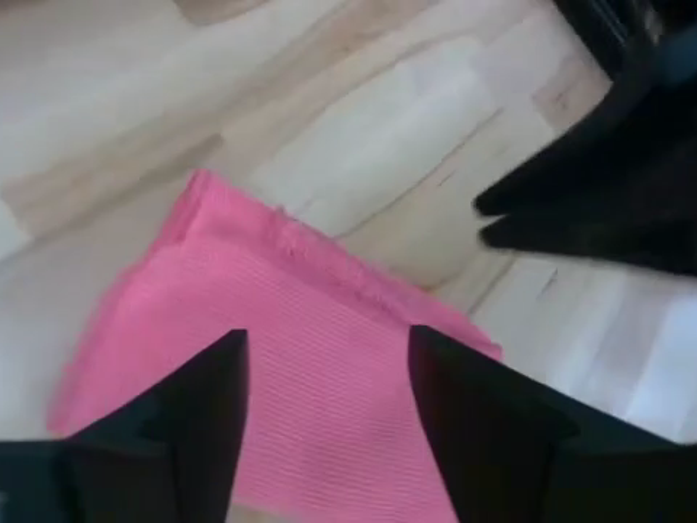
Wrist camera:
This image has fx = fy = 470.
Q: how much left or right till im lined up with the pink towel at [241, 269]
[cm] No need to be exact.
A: Best guess: 3 centimeters to the left.
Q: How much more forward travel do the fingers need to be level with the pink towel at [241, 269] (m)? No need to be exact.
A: 0.09 meters more.
